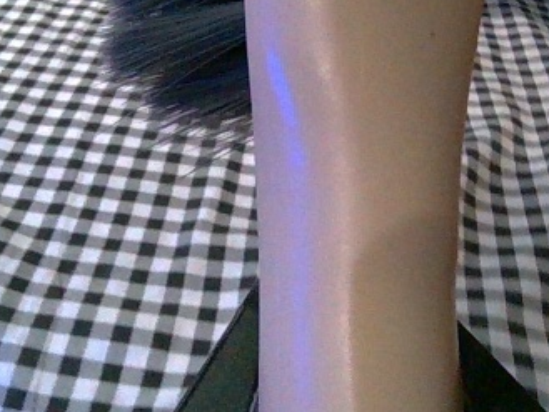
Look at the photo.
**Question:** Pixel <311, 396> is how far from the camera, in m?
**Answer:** The camera is 0.071 m from pixel <311, 396>.

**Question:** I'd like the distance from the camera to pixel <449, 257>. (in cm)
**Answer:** Pixel <449, 257> sits about 7.6 cm away.

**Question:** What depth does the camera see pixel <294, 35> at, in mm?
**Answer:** I'd say 74 mm.

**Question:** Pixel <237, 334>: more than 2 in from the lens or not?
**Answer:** yes

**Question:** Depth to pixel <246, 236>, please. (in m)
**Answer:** The camera is 0.417 m from pixel <246, 236>.

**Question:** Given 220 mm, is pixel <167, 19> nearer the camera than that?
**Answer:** yes

